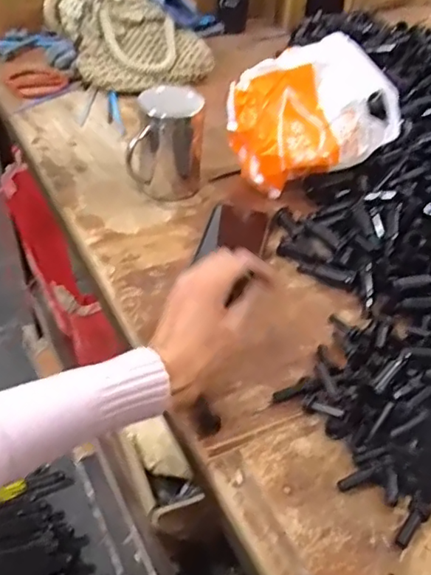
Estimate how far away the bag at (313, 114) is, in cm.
69.7
